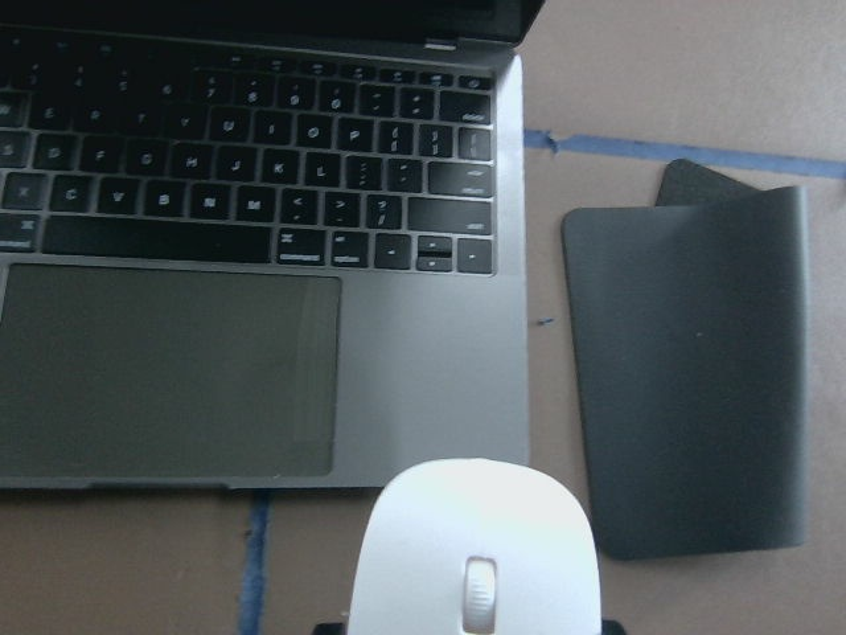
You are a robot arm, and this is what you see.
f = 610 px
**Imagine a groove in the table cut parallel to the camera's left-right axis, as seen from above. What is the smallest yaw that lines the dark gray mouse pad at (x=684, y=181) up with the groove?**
3°

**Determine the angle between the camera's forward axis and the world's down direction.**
15°

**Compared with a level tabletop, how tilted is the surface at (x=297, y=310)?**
1°

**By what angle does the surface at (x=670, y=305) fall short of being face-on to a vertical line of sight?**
6°

